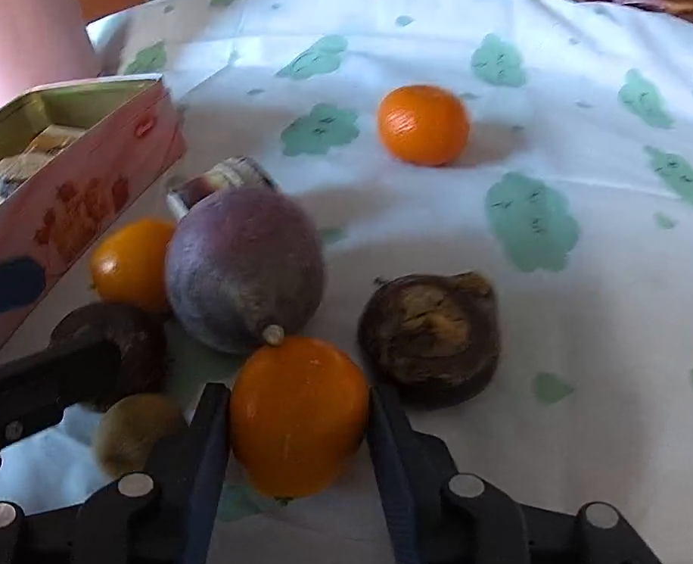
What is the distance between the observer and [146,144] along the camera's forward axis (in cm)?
22.3

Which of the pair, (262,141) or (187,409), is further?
(262,141)

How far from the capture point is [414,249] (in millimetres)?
183

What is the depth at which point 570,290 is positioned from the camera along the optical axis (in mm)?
163

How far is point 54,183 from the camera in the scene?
171 mm

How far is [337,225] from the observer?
0.196m

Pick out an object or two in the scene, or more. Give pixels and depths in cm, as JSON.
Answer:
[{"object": "brown wrinkled fruit", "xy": [431, 339], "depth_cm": 12.2}, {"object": "small brownish fruit", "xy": [136, 430], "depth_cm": 10.8}, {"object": "tablecloth", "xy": [632, 362], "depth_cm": 13.8}]

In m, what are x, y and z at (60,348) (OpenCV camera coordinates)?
(-0.073, 0.018, 0.102)

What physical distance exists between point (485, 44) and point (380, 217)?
0.230 meters

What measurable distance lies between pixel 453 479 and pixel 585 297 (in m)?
0.111

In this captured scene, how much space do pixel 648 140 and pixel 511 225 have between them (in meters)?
0.154

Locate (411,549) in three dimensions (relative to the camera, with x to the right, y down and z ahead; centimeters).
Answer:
(1.2, 4.5, 6.9)

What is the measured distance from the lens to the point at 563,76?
12.12 inches

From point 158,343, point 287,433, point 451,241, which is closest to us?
point 287,433

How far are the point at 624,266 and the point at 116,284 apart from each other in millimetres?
197

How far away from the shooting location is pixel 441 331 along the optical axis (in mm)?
122

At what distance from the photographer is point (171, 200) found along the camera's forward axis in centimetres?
16.6
